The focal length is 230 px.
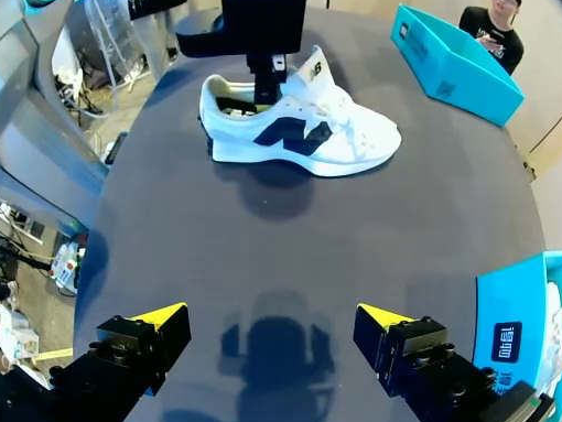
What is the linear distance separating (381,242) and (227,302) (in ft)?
0.70

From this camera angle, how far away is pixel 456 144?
14.27 inches

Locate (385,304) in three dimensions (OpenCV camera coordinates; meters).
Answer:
(0.133, 0.116, 0.255)

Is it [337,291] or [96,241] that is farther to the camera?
[96,241]

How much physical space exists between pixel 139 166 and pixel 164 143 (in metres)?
0.06

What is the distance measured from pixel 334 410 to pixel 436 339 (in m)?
0.24

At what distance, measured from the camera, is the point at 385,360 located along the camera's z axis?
75 mm

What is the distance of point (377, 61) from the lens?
1.545 feet

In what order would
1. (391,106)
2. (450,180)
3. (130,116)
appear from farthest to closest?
(130,116), (391,106), (450,180)

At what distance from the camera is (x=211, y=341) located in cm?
24.1

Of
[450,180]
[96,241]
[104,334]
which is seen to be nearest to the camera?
[104,334]

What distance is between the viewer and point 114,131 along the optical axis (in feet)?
4.79

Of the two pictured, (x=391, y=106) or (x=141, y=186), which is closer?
(x=141, y=186)

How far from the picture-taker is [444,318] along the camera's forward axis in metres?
0.24

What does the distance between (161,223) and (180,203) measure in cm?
4.0

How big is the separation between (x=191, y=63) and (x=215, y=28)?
43.8cm

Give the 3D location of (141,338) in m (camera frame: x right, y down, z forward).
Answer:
(-0.049, 0.044, 0.062)

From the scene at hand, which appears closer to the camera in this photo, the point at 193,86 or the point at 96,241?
the point at 96,241

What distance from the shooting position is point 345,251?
28.4cm

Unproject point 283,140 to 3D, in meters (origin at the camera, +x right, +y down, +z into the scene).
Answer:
(0.004, -0.092, 0.292)

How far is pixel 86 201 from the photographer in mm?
549

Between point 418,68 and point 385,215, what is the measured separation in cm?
44.4

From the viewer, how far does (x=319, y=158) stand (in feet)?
1.01
